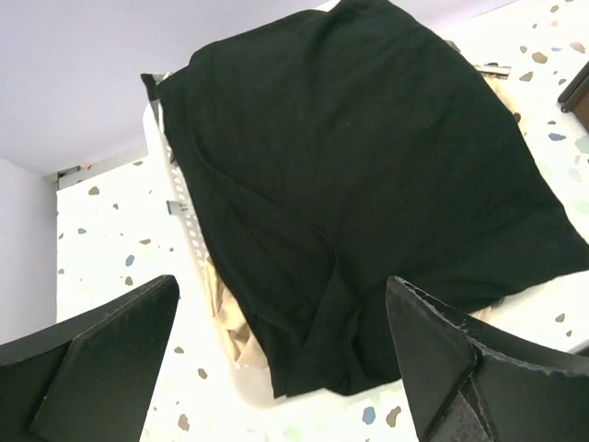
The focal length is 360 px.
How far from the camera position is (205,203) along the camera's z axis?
0.919 ft

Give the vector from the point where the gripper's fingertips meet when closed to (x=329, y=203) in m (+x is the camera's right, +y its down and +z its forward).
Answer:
(0.029, -0.039, 0.111)

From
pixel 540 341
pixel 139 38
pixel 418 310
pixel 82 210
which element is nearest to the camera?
pixel 418 310

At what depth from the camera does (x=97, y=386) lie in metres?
0.09

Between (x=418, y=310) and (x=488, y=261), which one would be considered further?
(x=488, y=261)

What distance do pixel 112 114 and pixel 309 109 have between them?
334 millimetres

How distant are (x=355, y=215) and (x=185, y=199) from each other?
0.523 ft

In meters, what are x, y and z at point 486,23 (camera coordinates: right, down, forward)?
(0.233, -0.251, 0.444)

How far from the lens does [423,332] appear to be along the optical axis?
0.10 m

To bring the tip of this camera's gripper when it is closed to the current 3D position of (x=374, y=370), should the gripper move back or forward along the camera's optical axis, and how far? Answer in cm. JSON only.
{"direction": "forward", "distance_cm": 8.3}

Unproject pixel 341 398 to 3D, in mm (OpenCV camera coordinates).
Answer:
(28, 119, 243)

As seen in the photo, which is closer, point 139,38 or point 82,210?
point 139,38

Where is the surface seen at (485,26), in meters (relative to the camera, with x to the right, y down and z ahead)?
(0.231, -0.247, 0.443)

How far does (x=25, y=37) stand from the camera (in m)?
0.36

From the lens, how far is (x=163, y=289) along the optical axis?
0.429ft

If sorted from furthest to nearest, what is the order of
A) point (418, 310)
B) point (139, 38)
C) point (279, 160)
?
1. point (139, 38)
2. point (279, 160)
3. point (418, 310)

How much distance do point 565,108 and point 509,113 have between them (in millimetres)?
213

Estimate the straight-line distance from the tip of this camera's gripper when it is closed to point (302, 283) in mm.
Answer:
118

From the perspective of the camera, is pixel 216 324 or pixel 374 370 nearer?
pixel 374 370

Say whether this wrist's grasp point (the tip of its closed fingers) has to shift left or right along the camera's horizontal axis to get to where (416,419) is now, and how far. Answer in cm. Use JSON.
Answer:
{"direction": "right", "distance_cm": 4.4}

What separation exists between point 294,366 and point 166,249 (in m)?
0.25

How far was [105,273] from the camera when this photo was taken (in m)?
0.45

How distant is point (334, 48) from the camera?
277mm

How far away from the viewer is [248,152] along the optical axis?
10.70 inches

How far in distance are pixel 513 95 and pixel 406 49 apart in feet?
0.27

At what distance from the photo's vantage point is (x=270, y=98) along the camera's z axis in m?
0.27

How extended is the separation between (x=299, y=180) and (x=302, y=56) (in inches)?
3.84
